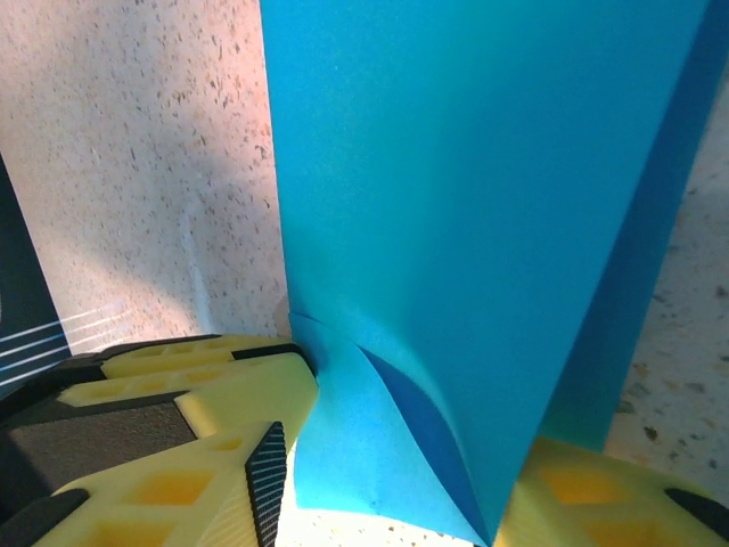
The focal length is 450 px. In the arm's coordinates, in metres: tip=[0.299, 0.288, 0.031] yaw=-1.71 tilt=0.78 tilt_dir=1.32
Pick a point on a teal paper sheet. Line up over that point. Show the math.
Teal paper sheet: at (476, 153)
Going straight down, the gripper lands at: (431, 400)
Gap right in the picture ≈ 0.008 m
Gap up in the picture ≈ 0.058 m
Picture right, in the arm's axes = (cos(yaw), sin(yaw)) = (cos(-1.71), sin(-1.71)) = (-0.139, -0.990)
Picture up, in the arm's axes = (-sin(yaw), cos(yaw)) = (0.990, -0.139)
Move = gap right * picture right + gap up * picture up = 0.008 * (-0.139, -0.990) + 0.058 * (0.990, -0.139) = (0.056, -0.016) m
New position = tip + move = (0.299, 0.288) + (0.056, -0.016) = (0.355, 0.272) m
Distance to move = sqrt(0.056^2 + (-0.016)^2) = 0.058 m
Already lined up (within 0.02 m)? 0.058 >= 0.02, so no
